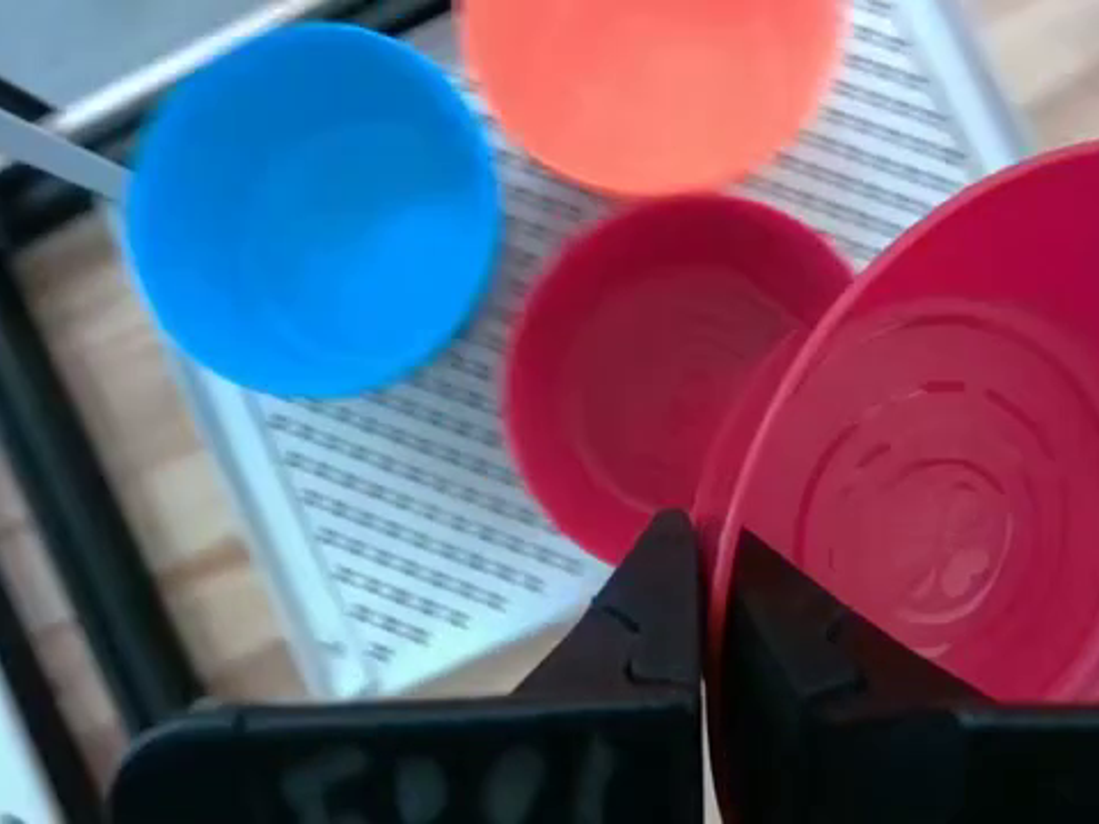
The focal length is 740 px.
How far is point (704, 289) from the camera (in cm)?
26.4
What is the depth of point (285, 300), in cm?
27.7
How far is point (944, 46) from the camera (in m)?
0.275
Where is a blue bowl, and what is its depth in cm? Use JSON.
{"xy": [317, 216], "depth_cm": 27.9}
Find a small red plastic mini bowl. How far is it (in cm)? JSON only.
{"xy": [671, 296], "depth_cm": 26.5}
